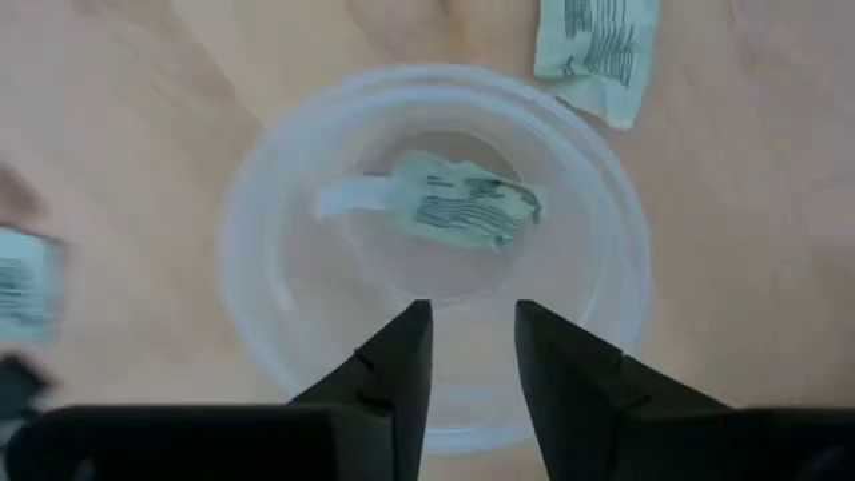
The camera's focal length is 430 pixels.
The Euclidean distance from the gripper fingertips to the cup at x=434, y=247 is 0.05m.
